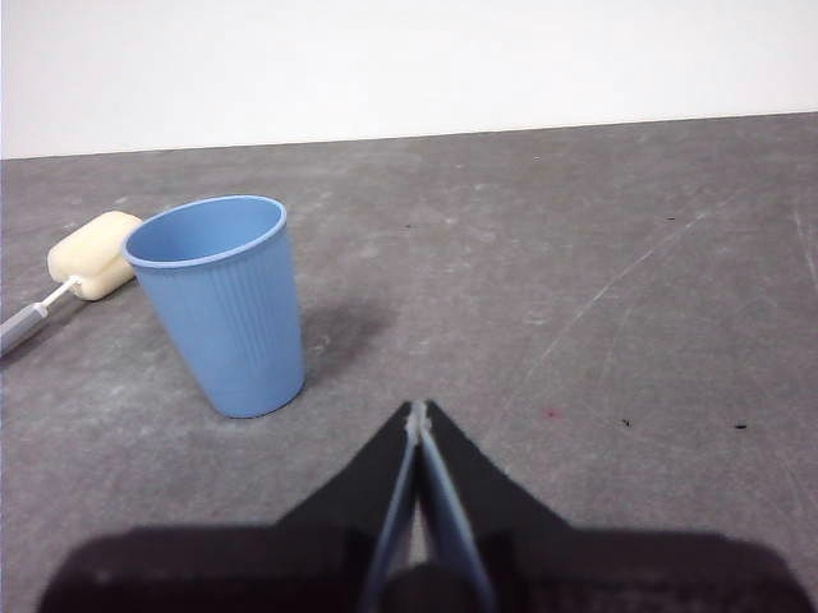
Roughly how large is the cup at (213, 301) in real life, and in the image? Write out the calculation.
Real span ≈ 12.1 cm
Edge pixels: (200, 200), (228, 416)
Span in pixels = √((228 − 200)² + (416 − 200)²) = 218 px
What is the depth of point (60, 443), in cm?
32.5
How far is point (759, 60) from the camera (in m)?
0.636
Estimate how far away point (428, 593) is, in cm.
10.5
